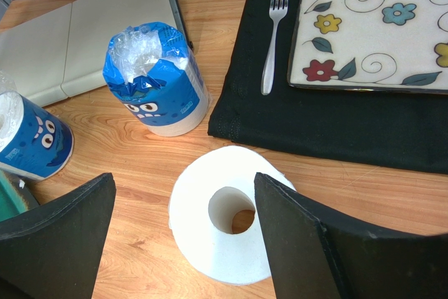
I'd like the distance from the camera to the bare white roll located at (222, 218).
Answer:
0.252 metres
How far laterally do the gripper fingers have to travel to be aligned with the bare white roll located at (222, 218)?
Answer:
right by 0.036 metres
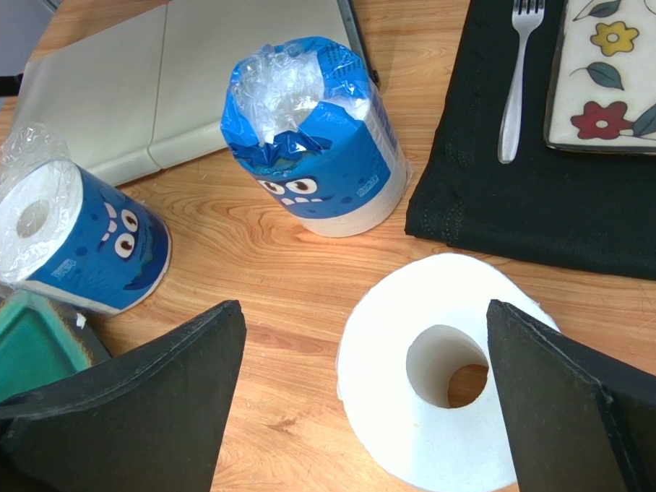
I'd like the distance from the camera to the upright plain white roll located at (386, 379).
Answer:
0.222 metres
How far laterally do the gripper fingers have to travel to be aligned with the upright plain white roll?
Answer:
right by 0.011 metres
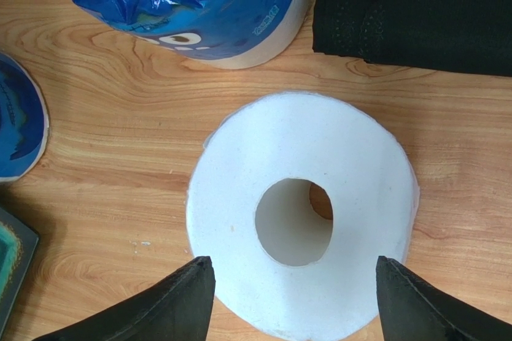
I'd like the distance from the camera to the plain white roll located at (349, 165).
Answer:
0.164 metres
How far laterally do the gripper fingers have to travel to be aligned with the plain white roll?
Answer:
right by 0.023 metres
